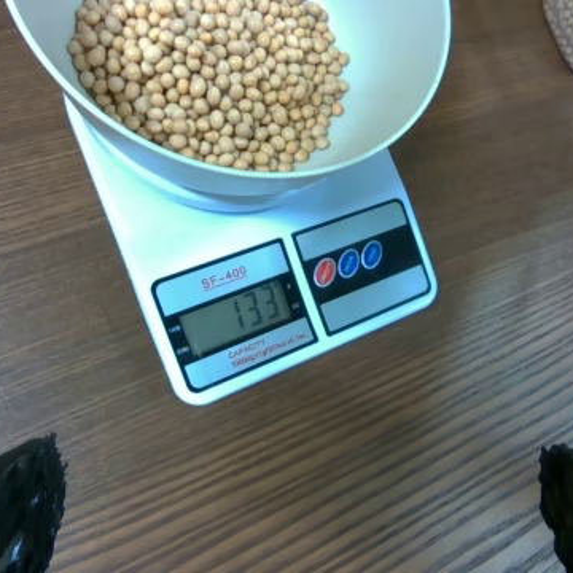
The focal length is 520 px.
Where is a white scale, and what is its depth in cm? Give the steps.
Pixel: (269, 280)
Endpoints: (124, 258), (389, 157)
Size in pixels = √((389 − 124)² + (258 − 157)²) = 284 px
True size ≈ 14.9 cm
Depth = focal length × true size / size in pixels = 520 × 14.9 / 284 = 27.3 cm
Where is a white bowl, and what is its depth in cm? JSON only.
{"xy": [393, 32], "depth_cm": 23.9}
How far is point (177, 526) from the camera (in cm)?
24.1
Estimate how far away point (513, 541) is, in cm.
29.3
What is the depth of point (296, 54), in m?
0.243
